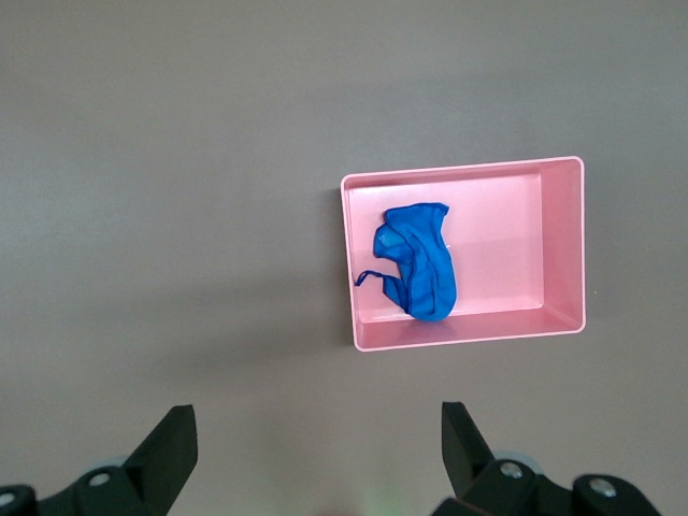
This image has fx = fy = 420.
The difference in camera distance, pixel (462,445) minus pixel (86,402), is -57 centimetres.
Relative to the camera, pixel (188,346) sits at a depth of 68 centimetres.
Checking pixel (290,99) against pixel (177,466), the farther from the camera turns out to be pixel (290,99).
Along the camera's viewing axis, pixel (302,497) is 71 centimetres out.
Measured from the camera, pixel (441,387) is 69 centimetres away.
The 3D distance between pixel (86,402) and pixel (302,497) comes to 40 centimetres.
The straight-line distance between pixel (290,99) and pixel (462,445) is 60 centimetres.
